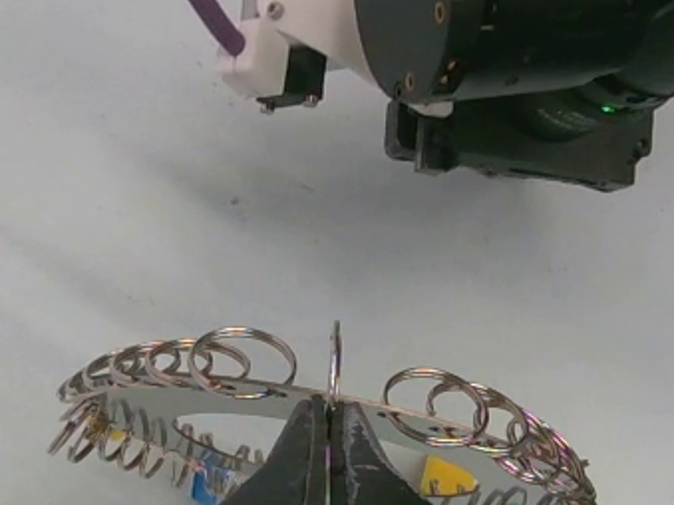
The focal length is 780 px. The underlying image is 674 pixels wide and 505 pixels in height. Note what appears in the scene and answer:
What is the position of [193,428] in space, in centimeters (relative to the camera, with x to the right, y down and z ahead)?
(-6.3, 7.8, 33.8)

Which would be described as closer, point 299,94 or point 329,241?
point 299,94

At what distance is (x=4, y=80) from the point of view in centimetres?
42.7

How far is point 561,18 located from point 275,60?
0.107 meters

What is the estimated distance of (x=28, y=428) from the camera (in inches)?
13.36

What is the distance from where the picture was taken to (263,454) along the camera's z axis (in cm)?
33.3

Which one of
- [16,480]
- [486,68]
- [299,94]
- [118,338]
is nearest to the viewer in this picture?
[486,68]

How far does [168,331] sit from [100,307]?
0.116ft

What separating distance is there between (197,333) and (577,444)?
17.9cm

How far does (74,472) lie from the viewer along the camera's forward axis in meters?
0.330

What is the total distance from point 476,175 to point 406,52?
203mm

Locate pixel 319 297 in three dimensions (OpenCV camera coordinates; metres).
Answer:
(-0.008, 0.022, 0.367)

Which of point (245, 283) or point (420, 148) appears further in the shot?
point (245, 283)

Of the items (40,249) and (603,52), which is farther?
(40,249)

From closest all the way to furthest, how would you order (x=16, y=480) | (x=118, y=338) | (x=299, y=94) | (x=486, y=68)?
1. (x=486, y=68)
2. (x=299, y=94)
3. (x=16, y=480)
4. (x=118, y=338)

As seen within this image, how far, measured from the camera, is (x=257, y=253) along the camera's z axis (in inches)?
14.91

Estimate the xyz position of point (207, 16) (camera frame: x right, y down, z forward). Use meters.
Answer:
(-0.041, -0.074, 0.254)

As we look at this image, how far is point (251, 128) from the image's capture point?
41.2 centimetres

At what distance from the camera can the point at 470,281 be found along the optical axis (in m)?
0.370

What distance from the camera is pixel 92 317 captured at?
1.196 feet

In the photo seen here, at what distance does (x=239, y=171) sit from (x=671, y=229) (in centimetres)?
21.6

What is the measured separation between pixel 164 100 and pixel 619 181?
0.786 feet

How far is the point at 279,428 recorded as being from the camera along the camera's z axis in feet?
1.109
